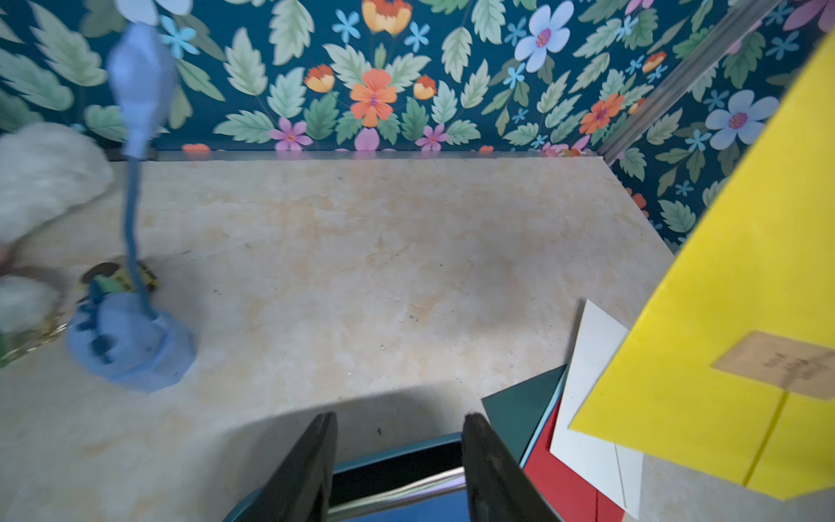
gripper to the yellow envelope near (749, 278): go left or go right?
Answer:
right
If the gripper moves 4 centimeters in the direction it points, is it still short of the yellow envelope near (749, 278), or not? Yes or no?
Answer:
no
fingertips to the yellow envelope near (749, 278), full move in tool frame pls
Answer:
11.5 centimeters to the right, 3.9 centimeters up, 2.3 centimeters forward
